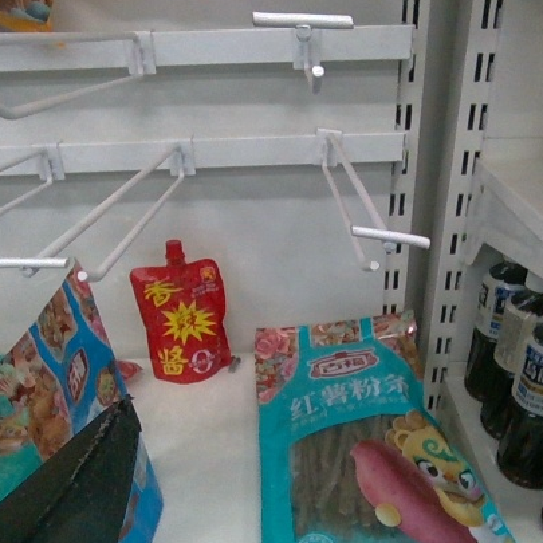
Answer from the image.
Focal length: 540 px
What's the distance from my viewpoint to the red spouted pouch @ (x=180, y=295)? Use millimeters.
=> Depth: 593 millimeters.
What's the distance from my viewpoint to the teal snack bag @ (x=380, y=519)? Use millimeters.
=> Depth: 414 millimeters.
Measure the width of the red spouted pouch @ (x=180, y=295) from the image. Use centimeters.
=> 9.2 centimeters wide.
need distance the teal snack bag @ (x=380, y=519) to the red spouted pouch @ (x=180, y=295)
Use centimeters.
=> 31.8 centimeters
